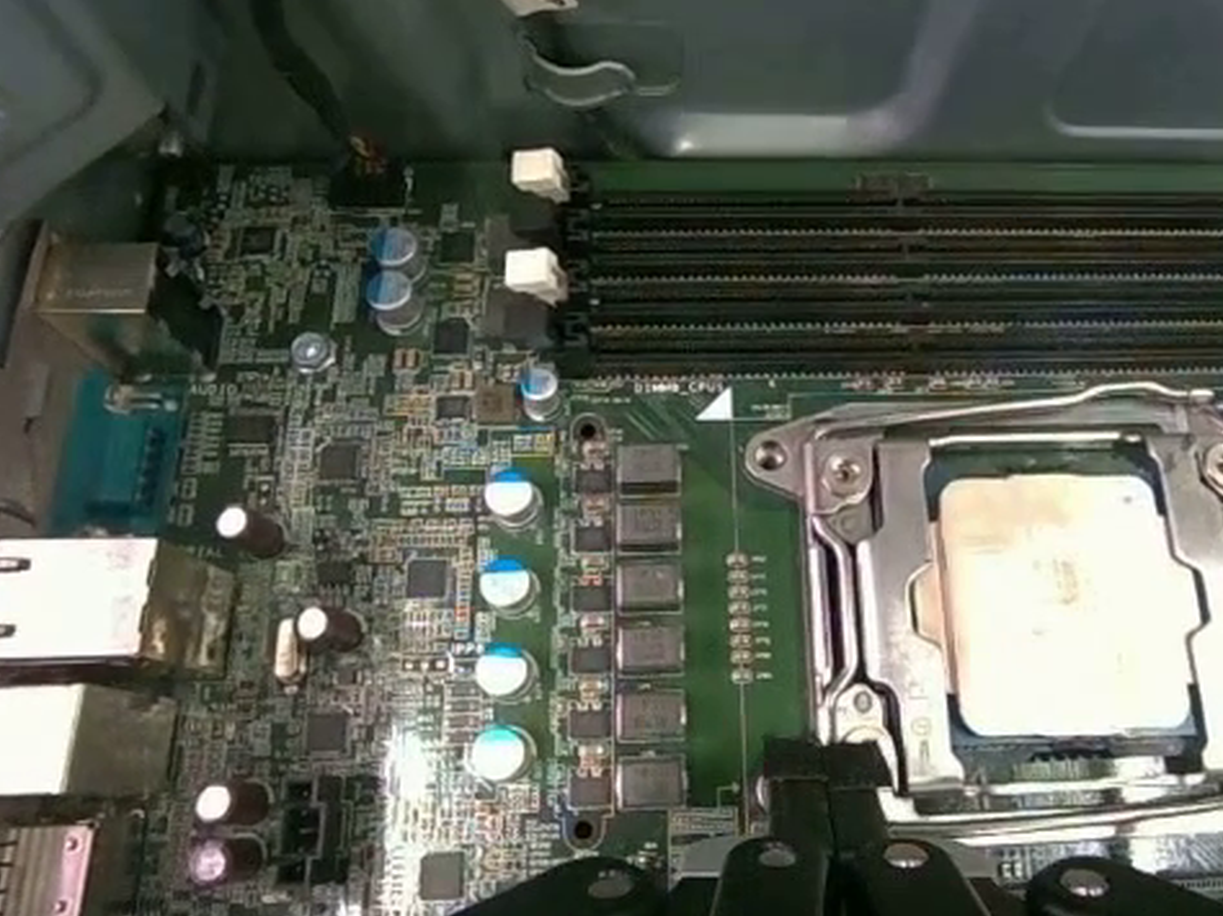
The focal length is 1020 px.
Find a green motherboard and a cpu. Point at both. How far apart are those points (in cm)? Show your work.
Green motherboard: at (403, 537), depth ~ 17.7 cm
Cpu: at (1066, 605), depth ~ 17.2 cm
Gap across the image ~ 11.4 cm
Depth gap = 17.7 - 17.2 = 0.5 cm
Distance = sqrt(gap across the image**2 + depth gap**2) = sqrt(11.4**2 + 0.5**2) = 11.4 cm
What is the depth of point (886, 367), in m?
0.193
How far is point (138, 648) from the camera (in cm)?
14.0
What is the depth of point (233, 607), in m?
0.170
